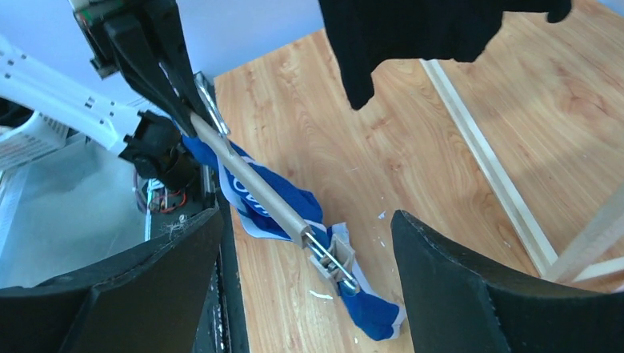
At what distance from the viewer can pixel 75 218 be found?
68.9 centimetres

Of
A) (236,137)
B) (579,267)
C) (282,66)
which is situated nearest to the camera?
(579,267)

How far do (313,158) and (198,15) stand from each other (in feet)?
1.34

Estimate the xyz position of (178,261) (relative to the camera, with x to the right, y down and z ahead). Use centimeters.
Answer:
(-4.0, 2.5, 10.4)

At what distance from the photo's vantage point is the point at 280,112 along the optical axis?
662 mm

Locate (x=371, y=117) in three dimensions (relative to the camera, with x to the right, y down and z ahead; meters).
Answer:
(0.102, -0.101, 0.584)

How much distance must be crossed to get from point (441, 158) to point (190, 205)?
42.1 centimetres

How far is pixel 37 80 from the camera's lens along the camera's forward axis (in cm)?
44.3

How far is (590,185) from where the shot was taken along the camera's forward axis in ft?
1.36

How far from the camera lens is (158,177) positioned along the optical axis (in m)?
0.55

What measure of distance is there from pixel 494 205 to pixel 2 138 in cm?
94.0

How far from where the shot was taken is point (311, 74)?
0.69 m

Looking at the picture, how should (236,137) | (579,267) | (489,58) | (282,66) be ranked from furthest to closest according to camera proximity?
(282,66)
(236,137)
(489,58)
(579,267)

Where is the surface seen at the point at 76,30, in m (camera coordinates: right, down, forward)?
(-0.467, -0.289, 0.683)

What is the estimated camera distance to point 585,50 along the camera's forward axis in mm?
518

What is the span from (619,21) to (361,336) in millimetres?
621

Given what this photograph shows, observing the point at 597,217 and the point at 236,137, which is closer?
the point at 597,217

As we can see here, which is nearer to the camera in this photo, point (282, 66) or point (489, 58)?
point (489, 58)

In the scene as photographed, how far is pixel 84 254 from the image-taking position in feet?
2.06

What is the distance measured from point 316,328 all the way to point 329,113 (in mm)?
360

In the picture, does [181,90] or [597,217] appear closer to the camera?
[597,217]

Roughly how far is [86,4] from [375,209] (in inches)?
15.46

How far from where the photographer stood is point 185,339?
0.11 metres
